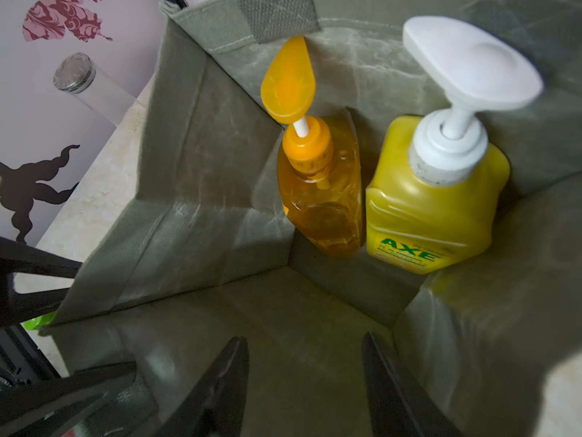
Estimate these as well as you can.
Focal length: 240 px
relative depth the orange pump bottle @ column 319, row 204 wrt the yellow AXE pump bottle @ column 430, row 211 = 54 millimeters
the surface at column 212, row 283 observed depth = 264 millimeters
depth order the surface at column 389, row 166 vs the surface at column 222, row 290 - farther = the surface at column 222, row 290
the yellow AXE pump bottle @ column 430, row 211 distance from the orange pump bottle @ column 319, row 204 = 80 millimeters
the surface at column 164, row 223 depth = 180 millimeters
